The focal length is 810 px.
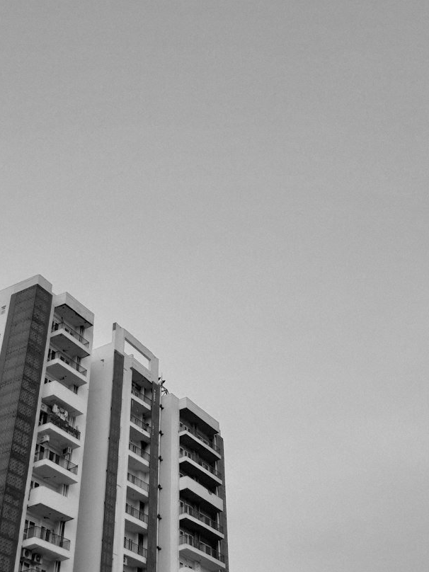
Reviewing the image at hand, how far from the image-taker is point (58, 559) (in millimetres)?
56526

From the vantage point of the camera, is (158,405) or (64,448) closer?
(64,448)

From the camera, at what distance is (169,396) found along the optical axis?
77.7 m

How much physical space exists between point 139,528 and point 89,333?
1660 cm

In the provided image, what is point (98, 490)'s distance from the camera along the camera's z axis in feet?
205

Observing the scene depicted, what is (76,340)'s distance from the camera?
2631 inches

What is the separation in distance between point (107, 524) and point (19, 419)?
35.2ft

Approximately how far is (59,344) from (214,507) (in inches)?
889

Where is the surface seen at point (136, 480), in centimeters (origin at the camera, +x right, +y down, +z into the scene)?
(-640, 1610, 6728)

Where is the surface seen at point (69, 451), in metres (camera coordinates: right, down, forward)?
(-10.94, 12.49, 61.65)

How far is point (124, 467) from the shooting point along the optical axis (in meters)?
65.6

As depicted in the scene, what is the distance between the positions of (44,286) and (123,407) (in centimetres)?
1217

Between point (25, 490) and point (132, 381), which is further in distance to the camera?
point (132, 381)

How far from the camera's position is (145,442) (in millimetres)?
71446

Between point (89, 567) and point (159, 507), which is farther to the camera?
point (159, 507)

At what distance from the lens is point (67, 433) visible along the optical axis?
199ft

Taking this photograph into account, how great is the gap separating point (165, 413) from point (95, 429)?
1153cm

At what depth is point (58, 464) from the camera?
2352 inches

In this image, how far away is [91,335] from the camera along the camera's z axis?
228ft

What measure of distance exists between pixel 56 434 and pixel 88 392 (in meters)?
8.29

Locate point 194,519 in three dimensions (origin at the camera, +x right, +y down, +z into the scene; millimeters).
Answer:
(-1765, 20539, 71020)
